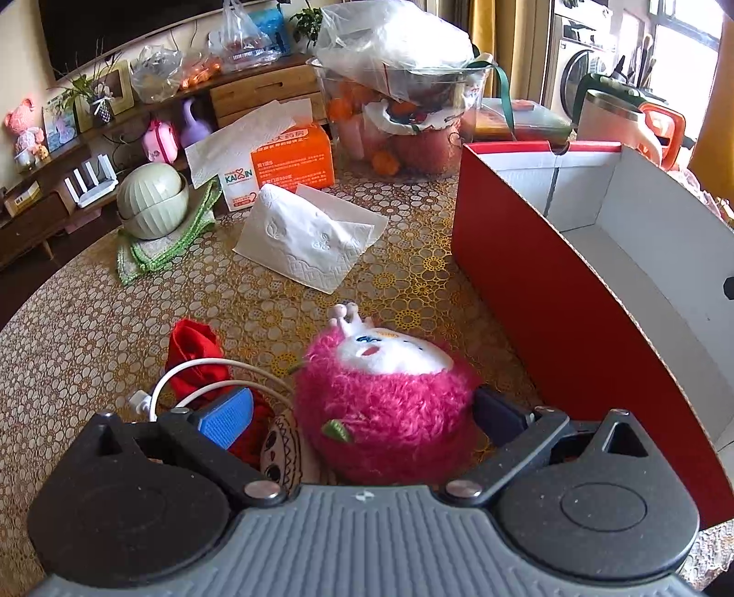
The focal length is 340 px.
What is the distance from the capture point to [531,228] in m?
0.170

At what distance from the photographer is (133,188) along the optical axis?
29.0cm

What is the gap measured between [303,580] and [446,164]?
1.361ft

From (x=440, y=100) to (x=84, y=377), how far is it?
1.538ft

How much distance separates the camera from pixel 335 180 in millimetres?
399

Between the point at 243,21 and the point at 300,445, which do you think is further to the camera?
the point at 243,21

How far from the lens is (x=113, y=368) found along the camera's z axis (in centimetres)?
24.1

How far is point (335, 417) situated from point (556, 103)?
1.944m

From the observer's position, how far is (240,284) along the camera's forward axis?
295 millimetres

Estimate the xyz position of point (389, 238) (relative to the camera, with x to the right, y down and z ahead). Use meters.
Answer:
(0.024, -0.064, 0.321)

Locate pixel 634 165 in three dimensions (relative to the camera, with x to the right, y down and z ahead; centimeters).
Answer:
(27.2, -14.1, 24.2)

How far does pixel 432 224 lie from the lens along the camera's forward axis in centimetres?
33.2

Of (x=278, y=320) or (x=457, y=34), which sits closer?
(x=278, y=320)

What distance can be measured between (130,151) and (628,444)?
6.406ft

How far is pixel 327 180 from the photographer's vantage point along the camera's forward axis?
377mm

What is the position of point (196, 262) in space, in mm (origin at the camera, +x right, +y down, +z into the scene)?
(-170, -45, 320)

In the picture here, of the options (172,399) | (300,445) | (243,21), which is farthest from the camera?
(243,21)

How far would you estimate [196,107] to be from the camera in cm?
118.9

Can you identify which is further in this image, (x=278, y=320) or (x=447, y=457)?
(x=278, y=320)

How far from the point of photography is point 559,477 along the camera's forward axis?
5.7 cm

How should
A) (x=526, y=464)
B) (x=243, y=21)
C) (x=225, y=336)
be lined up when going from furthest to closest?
(x=243, y=21)
(x=225, y=336)
(x=526, y=464)

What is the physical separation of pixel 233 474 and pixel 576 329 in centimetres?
16.5

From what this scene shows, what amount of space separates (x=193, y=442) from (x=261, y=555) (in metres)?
0.042
